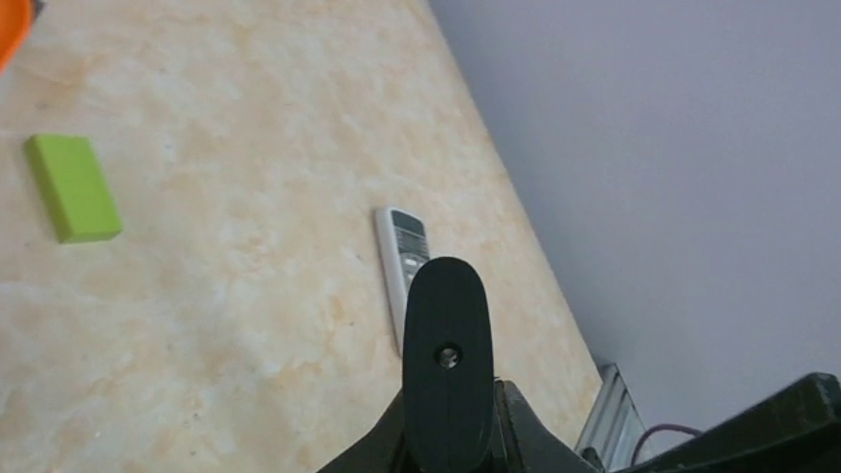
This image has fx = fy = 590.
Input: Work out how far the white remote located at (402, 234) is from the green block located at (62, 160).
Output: As the crow flies, the white remote located at (402, 234) to the green block located at (62, 160) is 257mm.
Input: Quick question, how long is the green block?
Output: Along its longest axis, the green block measures 54mm.
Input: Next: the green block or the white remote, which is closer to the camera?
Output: In this photo, of the green block and the white remote, the one closer to the camera is the green block.
